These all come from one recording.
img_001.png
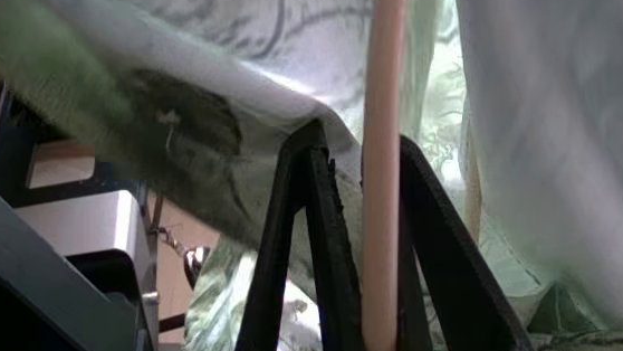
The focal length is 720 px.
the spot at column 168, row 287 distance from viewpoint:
60 cm
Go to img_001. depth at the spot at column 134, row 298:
53 cm
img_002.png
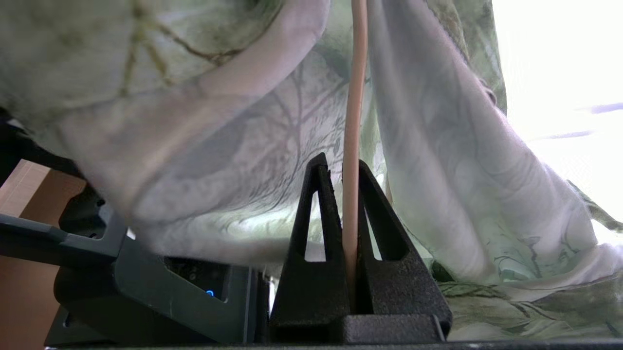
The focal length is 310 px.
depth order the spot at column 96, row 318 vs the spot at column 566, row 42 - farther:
The spot at column 566, row 42
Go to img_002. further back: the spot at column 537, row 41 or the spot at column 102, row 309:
The spot at column 537, row 41
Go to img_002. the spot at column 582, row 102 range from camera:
37 cm
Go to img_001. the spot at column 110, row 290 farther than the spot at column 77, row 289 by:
9 cm
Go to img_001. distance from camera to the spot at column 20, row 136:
63 cm
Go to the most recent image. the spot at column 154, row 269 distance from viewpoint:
28 cm
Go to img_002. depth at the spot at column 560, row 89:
39 cm
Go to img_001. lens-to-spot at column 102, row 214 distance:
54 cm
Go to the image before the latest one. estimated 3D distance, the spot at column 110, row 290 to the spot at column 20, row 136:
20 cm
